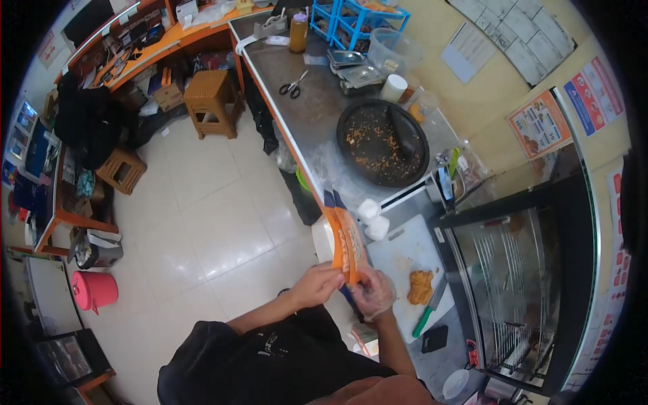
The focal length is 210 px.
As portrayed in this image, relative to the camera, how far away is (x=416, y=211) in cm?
76.1

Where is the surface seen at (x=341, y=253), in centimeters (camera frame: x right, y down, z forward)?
(4.6, 10.9, 42.3)

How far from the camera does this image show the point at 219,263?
4.469 feet

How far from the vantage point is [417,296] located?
630 mm

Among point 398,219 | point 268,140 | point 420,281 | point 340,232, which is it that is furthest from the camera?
point 268,140

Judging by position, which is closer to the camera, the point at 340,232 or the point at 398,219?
the point at 340,232

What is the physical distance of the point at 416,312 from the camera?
0.63 meters

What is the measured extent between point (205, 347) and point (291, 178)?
1.15 m

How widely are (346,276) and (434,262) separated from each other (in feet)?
1.63

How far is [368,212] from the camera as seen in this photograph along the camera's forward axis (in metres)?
0.66

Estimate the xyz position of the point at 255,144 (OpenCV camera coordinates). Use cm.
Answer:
(-47.6, -42.6, 147.2)

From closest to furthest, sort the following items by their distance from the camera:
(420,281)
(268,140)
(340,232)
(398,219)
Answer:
(340,232) < (420,281) < (398,219) < (268,140)

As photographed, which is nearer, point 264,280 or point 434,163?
point 434,163

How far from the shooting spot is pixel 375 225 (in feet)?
2.19

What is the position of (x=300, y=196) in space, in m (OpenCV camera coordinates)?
(-0.127, -0.032, 1.400)

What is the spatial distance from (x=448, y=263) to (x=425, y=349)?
0.37m

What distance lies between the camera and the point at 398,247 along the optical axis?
71.4 centimetres

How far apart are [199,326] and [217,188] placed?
3.526ft

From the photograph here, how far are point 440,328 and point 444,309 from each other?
85 millimetres

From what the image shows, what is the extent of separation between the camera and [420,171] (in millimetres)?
713

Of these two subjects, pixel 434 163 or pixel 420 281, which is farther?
pixel 434 163

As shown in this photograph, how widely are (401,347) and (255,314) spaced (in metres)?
0.35

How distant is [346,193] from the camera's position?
72.7 cm
